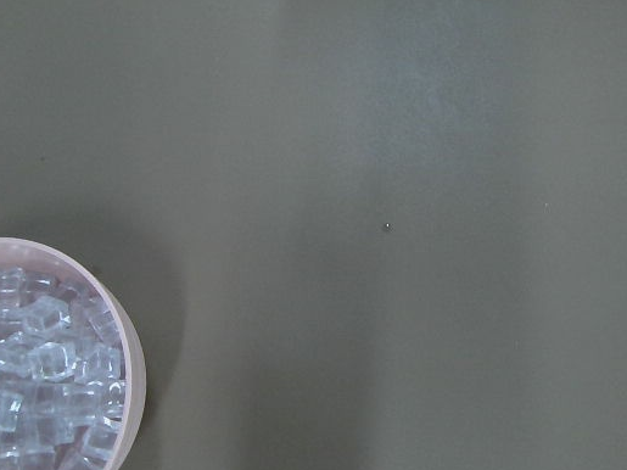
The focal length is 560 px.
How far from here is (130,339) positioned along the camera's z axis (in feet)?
1.215

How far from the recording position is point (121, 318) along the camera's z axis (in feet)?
1.195

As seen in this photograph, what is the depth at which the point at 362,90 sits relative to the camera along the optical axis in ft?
1.557

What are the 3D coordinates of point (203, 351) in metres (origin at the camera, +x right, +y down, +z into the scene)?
(-0.085, 0.090, 0.439)

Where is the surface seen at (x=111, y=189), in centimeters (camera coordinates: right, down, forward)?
(-16.9, -3.8, 48.2)

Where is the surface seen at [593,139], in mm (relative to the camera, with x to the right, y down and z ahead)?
(222, -76, 438)

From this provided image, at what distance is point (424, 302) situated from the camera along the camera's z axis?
1.395ft

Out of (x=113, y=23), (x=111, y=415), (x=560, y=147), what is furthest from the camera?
(x=113, y=23)

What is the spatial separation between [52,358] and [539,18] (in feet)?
1.510

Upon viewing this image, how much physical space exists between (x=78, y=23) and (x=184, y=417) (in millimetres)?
363

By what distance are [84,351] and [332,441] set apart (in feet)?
0.611

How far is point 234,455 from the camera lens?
41.6cm

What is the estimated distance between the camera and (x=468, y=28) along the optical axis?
47.6 cm

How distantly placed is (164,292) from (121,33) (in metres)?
0.242

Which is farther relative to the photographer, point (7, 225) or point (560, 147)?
point (7, 225)

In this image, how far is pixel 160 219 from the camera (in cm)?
47.0

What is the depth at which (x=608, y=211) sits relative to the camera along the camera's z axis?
0.423 metres

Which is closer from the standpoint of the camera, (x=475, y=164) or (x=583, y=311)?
(x=583, y=311)

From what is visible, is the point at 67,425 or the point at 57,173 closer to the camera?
the point at 67,425

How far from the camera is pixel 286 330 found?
43.4 centimetres

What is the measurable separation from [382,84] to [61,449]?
363 millimetres

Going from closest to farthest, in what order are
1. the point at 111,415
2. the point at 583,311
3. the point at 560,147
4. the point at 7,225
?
the point at 111,415 → the point at 583,311 → the point at 560,147 → the point at 7,225

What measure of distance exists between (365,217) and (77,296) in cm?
22.1
